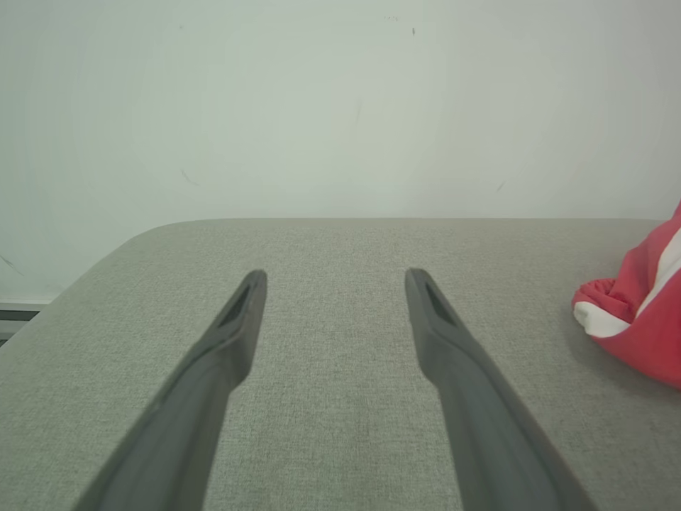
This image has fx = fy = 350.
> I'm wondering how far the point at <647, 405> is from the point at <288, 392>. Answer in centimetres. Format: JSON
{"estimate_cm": 23.9}
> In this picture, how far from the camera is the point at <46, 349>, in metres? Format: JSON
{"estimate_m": 0.279}
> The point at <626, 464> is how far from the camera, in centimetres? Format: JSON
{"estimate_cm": 19.2}
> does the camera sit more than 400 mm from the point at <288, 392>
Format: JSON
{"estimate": false}
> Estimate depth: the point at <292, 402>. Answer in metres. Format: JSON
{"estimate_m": 0.225}
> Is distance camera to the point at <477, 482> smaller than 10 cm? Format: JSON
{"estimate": true}
